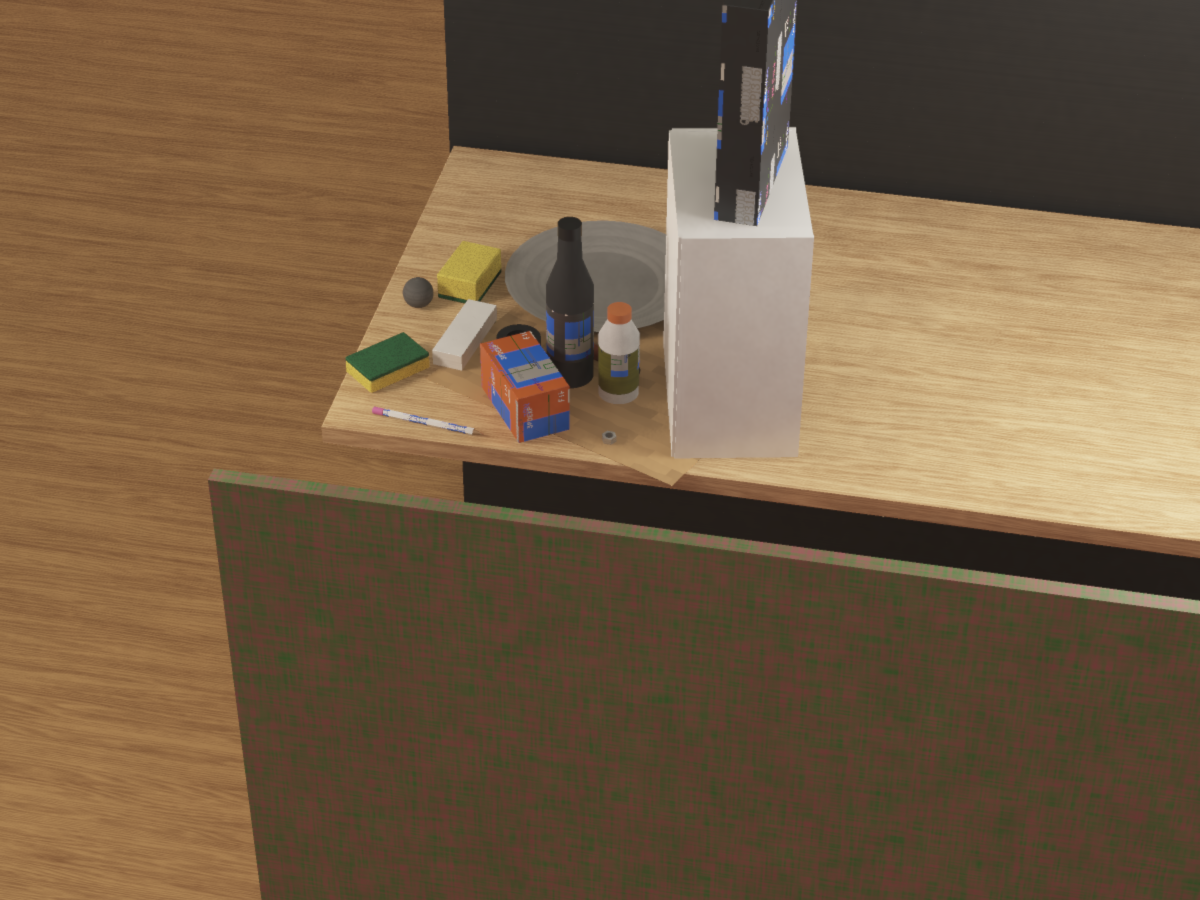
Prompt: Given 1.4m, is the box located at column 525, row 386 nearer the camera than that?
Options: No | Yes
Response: No

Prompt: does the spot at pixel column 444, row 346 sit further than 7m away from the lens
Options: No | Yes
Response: No

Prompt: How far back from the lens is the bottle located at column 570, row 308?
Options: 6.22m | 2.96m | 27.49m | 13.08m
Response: 2.96m

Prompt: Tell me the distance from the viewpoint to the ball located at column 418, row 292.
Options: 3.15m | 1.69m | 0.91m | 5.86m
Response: 3.15m

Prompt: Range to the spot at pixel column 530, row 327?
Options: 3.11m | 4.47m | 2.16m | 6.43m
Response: 3.11m

